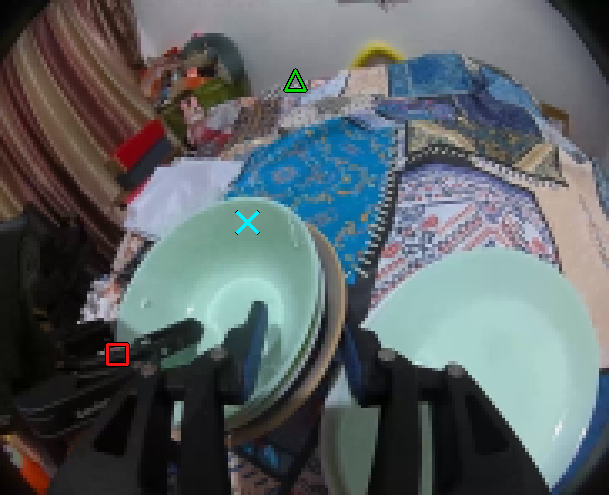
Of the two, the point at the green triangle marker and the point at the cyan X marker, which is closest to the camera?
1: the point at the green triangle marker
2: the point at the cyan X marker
2
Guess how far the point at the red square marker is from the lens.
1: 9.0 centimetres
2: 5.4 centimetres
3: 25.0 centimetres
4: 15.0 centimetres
1
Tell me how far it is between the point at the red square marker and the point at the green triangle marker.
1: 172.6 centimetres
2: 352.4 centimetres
1
